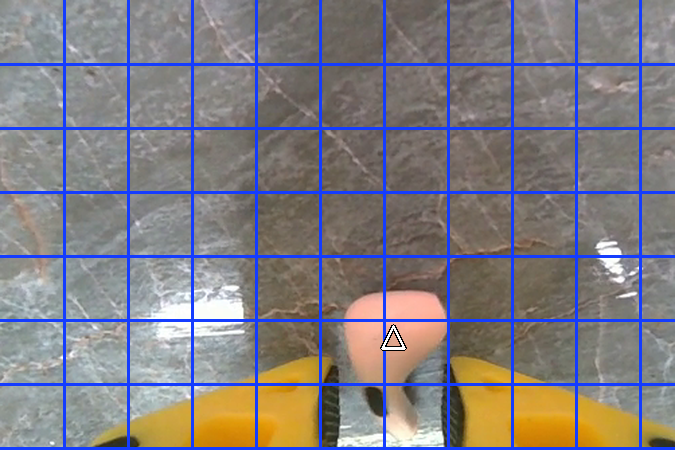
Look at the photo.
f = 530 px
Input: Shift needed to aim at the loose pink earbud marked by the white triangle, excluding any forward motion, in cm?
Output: Needs 0.0 cm to the right and 1.3 cm up to point at the loose pink earbud marked by the white triangle.
